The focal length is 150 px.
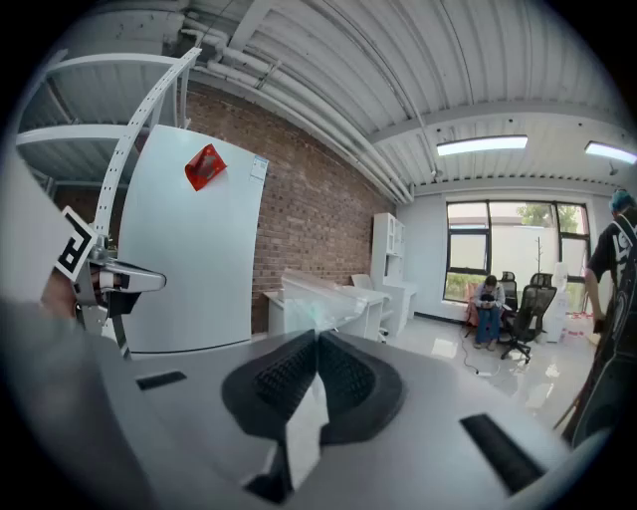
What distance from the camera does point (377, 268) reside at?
2336 mm

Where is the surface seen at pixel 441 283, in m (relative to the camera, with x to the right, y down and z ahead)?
(2.568, 0.527, 2.609)

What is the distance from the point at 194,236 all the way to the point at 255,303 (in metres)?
0.924

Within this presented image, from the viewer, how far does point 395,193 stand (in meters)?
2.752

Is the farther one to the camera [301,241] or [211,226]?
[301,241]

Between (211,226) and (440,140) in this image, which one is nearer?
(211,226)

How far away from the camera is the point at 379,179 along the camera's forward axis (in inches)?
95.01

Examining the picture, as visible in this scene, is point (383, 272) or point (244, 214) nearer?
point (244, 214)

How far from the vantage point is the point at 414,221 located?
3064 mm

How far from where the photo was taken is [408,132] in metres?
1.389

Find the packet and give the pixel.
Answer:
(320,296)

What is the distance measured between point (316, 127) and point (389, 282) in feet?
8.162

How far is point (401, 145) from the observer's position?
1.868 m

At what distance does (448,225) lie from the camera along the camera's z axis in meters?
2.684

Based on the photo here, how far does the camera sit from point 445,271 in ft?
8.456

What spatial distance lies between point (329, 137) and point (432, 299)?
3.458 metres

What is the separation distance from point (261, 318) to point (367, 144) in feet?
7.515

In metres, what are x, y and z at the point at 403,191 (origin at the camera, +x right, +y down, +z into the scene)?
(1.699, -1.329, 2.628)
